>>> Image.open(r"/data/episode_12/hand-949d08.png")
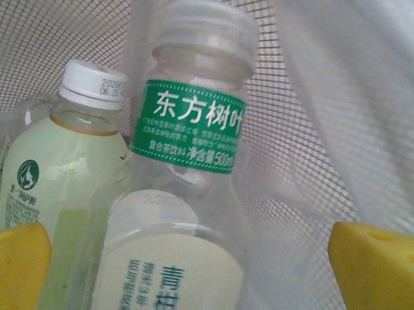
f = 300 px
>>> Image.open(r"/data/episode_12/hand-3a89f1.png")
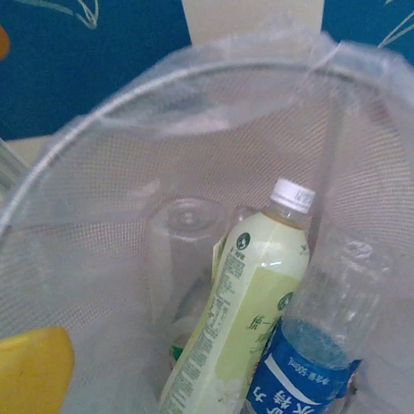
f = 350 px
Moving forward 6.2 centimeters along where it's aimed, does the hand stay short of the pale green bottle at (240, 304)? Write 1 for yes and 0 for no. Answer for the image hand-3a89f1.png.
1
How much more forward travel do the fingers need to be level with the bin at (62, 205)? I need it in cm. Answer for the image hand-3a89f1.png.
approximately 12.9 centimeters
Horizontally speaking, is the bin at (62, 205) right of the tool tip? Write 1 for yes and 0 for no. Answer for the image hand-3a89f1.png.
0
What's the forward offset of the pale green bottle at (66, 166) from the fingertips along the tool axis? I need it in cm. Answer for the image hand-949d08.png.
approximately 4.3 centimeters
